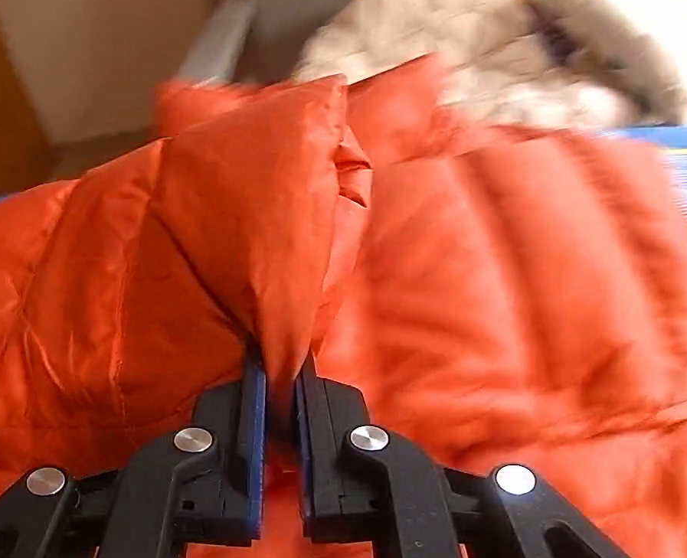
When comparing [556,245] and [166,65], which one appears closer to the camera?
[556,245]

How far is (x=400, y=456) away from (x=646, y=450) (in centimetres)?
14.5

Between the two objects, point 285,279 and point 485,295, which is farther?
point 485,295

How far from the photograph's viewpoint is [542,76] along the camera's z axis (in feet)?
2.230

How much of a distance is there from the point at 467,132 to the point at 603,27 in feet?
1.565

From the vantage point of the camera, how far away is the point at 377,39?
2.209 feet

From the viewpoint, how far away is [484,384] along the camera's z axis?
174 millimetres

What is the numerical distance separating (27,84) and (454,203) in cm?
164.7

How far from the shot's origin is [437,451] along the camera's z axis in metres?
0.165

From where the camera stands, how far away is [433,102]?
0.313 metres

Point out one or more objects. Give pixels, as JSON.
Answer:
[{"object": "pillow", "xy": [677, 41]}]

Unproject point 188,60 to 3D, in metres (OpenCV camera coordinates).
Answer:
(-0.222, -0.319, 0.613)

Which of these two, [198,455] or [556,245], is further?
[556,245]

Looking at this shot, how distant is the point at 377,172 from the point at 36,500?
0.221 meters

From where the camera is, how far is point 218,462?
0.073 metres

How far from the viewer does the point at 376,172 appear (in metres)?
0.245

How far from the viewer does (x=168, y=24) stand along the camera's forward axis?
1.139 metres

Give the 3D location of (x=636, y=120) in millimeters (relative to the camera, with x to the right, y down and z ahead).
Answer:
(424, -207, 548)
